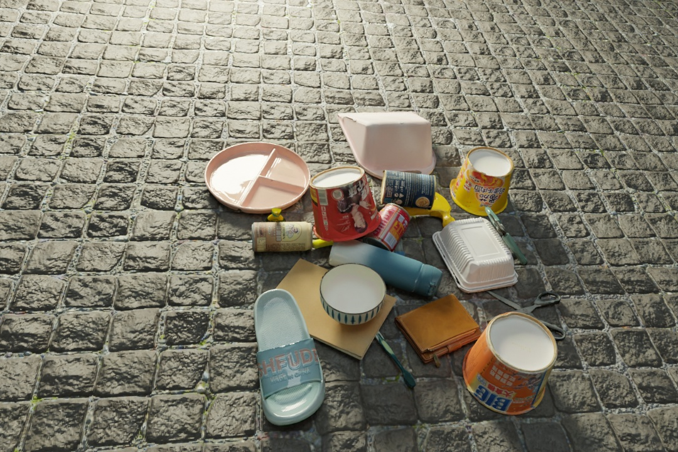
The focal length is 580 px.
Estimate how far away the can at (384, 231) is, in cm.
117.4
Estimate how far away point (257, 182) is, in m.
1.261
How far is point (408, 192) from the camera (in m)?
1.196
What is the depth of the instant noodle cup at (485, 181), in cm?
132.7
